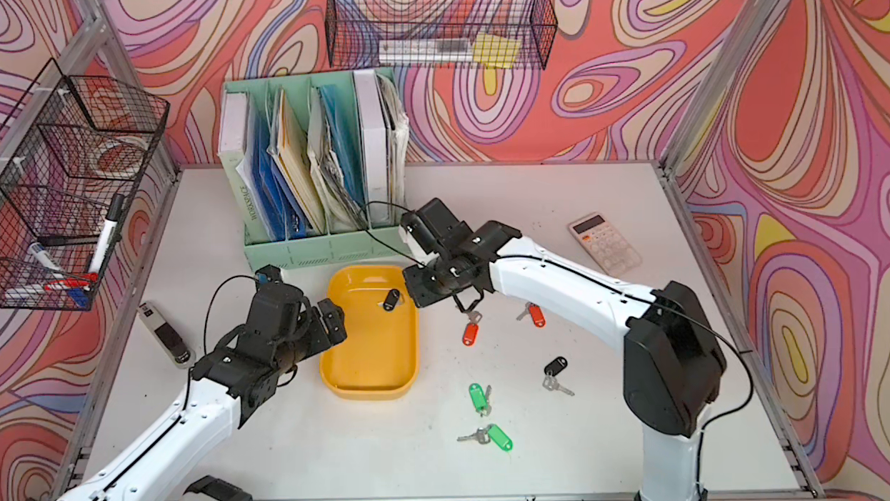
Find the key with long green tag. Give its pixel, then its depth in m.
(481, 398), 0.887 m
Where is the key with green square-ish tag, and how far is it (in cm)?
(492, 434), 84.8 cm
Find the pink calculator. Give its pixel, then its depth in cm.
(598, 232), 108.8 cm
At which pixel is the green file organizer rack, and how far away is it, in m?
(314, 164), 0.926 m
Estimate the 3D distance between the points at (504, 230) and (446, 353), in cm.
36.6
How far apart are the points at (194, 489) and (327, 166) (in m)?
0.52
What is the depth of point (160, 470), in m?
0.47
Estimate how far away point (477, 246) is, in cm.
64.9
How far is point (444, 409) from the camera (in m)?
0.88
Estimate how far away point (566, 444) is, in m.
0.84
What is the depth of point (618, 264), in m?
1.04
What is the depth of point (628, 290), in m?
0.53
